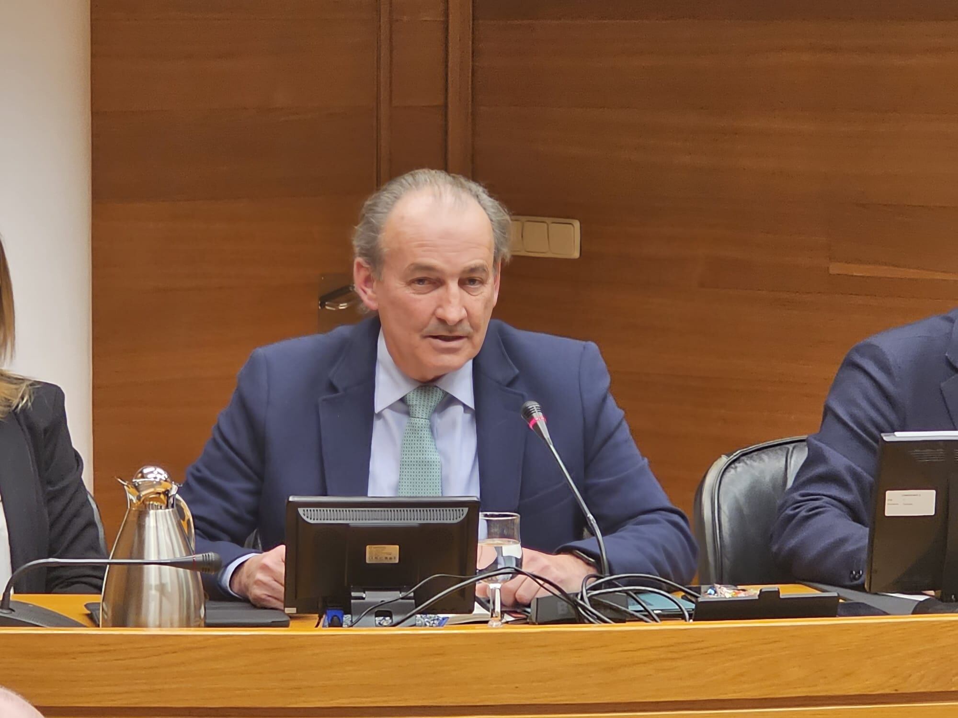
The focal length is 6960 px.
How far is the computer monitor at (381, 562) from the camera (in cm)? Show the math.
Edges: (285, 560), (477, 562)
Real span across the line of sight ≈ 21.3 cm
Apparent span = sqrt((477 - 285)^2 + (562 - 560)^2) = 192 px
Depth = focal length * real span / apparent span = 6960 * 21.3 / 192 = 772.1 cm
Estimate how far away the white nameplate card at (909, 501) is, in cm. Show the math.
Edges: (884, 503), (935, 502)
Real span across the line of sight ≈ 5.7 cm
Apparent span = sqrt((935 - 884)^2 + (503 - 502)^2) = 51 px
Depth = focal length * real span / apparent span = 6960 * 5.7 / 51 = 777.9 cm
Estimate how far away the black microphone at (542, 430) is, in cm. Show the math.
Edges: (526, 402), (609, 568)
Real span across the line of sight ≈ 20.9 cm
Apparent span = sqrt((609 - 526)^2 + (568 - 402)^2) = 186 px
Depth = focal length * real span / apparent span = 6960 * 20.9 / 186 = 782.1 cm
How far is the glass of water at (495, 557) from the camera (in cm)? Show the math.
Edges: (501, 512), (496, 627)
Real span across the line of sight ≈ 12.8 cm
Apparent span = sqrt((501 - 496)^2 + (627 - 512)^2) = 115 px
Depth = focal length * real span / apparent span = 6960 * 12.8 / 115 = 774.7 cm
